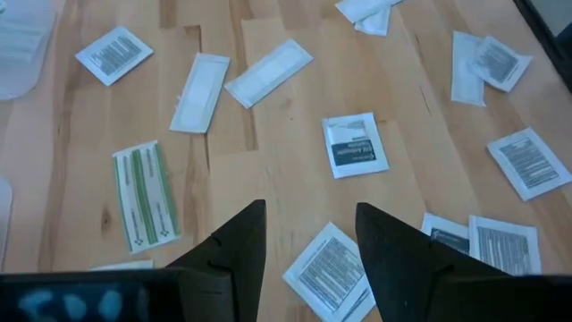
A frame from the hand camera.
Q: To shove the green-striped strip located at column 116, row 165 toward the middle of the image, which side of it do you press on, right or left?
A: left
Q: If the square white packet located at column 537, row 173 stays put and the green-printed strip located at column 138, row 165 is nudged so they separate, which way is the green-printed strip located at column 138, row 165 nudged, right or left, as the camera sees it?
A: left
Q: Suppose someone mistakenly exchanged the positions of the square white packet located at column 537, row 173 and the green-striped strip located at column 116, row 165. Would the green-striped strip located at column 116, row 165 end up on the right or left of the square white packet located at column 537, row 173 from this camera's view?
A: right
Q: From the camera's point of view, which way should the gripper move to reach the green-printed strip located at column 138, row 165, right or left?
A: left
